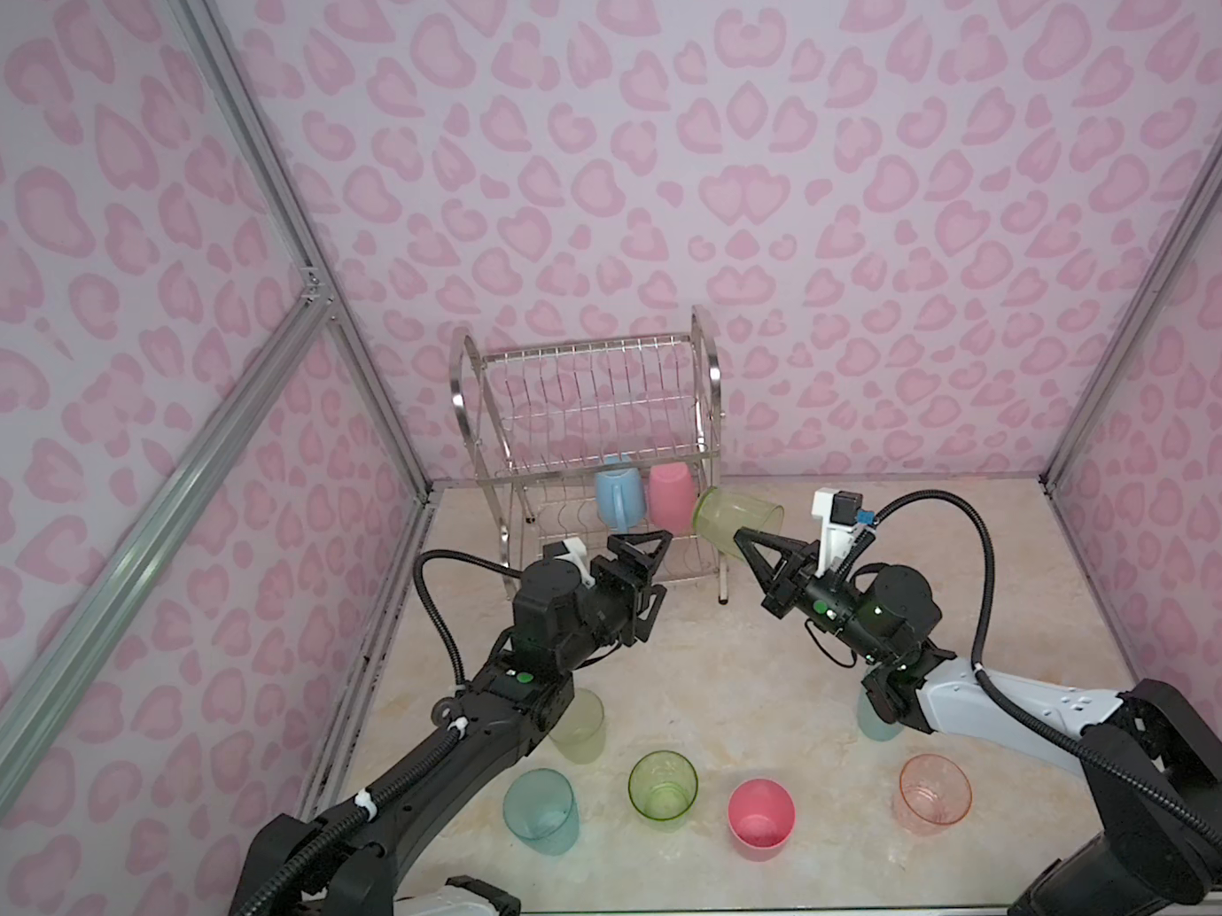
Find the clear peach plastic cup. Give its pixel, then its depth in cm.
(932, 793), 85.8 cm
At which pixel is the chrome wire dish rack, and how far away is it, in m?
(626, 409), 1.173 m
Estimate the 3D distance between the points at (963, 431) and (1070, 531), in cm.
27.2
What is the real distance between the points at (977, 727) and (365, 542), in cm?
96.3
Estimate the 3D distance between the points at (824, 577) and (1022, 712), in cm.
23.4
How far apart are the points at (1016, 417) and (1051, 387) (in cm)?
7.3
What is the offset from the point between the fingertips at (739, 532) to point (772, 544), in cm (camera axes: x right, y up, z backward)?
3.5, -1.3, 2.9
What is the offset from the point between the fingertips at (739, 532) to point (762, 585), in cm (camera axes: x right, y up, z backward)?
2.5, -5.9, 1.9
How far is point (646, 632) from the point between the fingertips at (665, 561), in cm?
9.1
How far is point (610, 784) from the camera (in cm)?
88.4
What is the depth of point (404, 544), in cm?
119.9
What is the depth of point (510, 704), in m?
0.585
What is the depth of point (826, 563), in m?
0.704
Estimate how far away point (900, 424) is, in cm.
117.5
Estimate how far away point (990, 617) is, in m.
0.670
